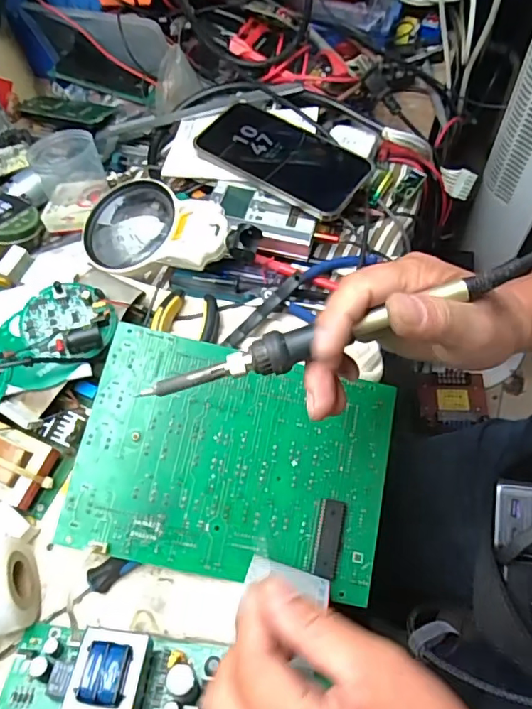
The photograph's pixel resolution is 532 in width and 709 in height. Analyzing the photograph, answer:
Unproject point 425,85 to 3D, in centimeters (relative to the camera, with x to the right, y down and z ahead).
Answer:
(17.9, -30.2, 60.3)

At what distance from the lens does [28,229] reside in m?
0.51

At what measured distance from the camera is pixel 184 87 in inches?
22.08

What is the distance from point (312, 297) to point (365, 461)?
0.16 m

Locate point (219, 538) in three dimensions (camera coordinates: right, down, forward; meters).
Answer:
(-0.032, 0.127, 0.370)

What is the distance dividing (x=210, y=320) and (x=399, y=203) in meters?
0.23

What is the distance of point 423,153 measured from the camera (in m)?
0.55

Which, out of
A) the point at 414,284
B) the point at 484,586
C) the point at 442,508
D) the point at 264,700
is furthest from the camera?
the point at 442,508

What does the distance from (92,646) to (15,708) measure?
0.07 m

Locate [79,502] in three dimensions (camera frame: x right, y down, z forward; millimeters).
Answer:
(-126, 100, 361)

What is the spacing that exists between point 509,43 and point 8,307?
0.86m

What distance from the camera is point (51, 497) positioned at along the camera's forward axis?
0.41m

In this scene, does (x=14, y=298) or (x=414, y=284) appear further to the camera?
(x=14, y=298)

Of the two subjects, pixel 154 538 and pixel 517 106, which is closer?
pixel 154 538

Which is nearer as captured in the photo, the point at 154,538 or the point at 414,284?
the point at 414,284

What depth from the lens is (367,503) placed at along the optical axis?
38.9cm

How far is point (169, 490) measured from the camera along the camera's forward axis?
37.5 centimetres

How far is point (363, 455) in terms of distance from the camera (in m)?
0.40

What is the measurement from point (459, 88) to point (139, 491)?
608 millimetres

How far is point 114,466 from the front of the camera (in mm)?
372

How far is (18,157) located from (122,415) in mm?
371

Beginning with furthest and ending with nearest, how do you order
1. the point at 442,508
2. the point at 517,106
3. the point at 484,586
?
the point at 517,106 → the point at 442,508 → the point at 484,586

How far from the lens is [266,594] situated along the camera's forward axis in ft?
0.83
